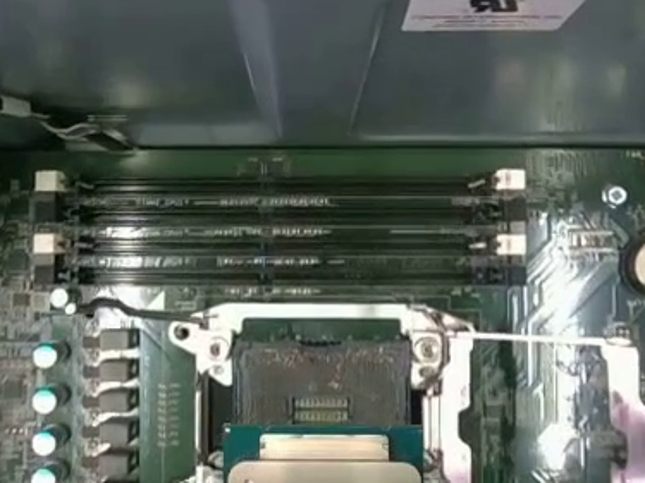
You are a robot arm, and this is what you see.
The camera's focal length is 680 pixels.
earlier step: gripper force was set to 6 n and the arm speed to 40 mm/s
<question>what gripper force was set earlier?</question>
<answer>6 n</answer>
<question>How distant is the socket at (312, 375) from the spot at pixel (298, 406) in inches?</question>
<answer>0.4 inches.</answer>
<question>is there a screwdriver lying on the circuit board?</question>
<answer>no, there isn't one</answer>
<question>Find the depth of the spot at pixel (313, 201). I need it in inches.</question>
<answer>9.1 inches.</answer>
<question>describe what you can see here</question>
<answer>it's a top-down view of a green computer motherboard inside a grey metal case. a row of long dark memory slots with black and white end clips runs across the board, and below it is a processor socket with a metal frame. a chip with a metal lid and a blue-green edge is at the bottom of the view, and there are some round capacitors on the left.</answer>
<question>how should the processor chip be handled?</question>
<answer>hold it by its edges and don't touch the contacts underneath.</answer>
<question>please estimate depth for the socket at (312, 375)
I need it in inches.</question>
<answer>8.9 inches.</answer>
